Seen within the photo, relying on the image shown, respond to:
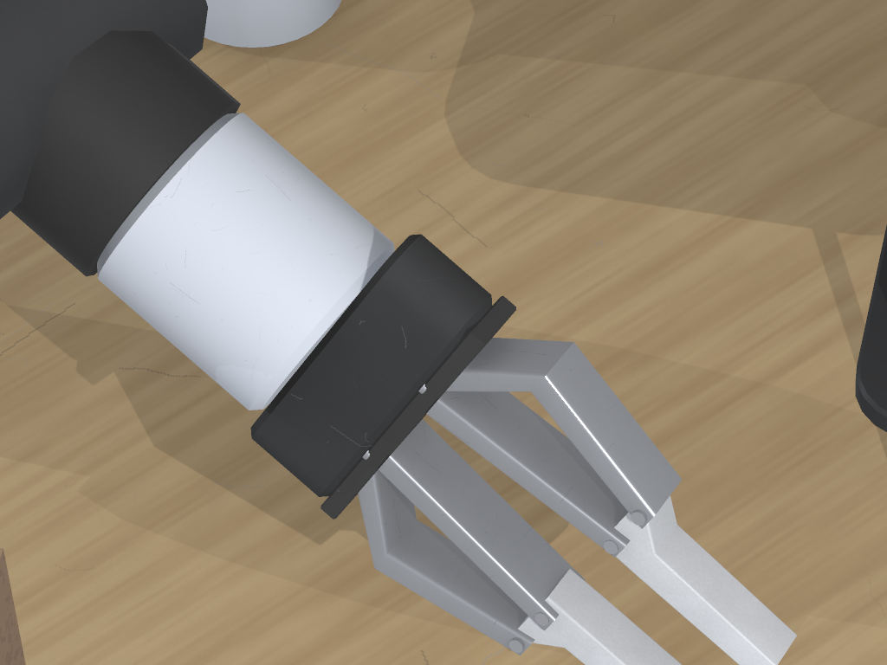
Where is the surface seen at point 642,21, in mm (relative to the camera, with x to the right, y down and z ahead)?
(83, -129, 1510)

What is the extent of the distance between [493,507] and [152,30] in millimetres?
175

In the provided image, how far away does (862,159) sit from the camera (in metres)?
1.453

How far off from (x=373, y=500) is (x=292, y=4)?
1.447 ft

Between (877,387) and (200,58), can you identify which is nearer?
(877,387)

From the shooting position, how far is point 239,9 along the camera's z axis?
148.5 centimetres

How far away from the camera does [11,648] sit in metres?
1.204

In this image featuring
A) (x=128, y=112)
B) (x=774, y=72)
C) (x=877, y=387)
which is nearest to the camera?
(x=877, y=387)

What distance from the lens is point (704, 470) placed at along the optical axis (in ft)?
4.421

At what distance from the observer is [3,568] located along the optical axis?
46.51 inches

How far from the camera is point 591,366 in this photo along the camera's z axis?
3.460ft

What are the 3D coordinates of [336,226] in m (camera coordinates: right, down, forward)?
(-0.031, -0.031, 1.060)

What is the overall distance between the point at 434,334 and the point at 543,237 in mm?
386

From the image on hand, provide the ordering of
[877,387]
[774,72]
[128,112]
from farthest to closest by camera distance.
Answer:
[774,72]
[128,112]
[877,387]

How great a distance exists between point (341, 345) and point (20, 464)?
325 millimetres

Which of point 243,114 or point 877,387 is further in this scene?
point 243,114

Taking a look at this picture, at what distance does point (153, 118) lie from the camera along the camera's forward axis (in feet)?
3.446

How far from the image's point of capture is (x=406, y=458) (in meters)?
1.081

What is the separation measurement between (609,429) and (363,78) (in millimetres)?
471

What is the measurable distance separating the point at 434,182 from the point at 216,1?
12.1 cm

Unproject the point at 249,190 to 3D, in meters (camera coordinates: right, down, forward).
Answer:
(-0.056, -0.041, 1.053)

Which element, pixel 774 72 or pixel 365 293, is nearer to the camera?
pixel 365 293

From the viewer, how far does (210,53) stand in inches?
59.26
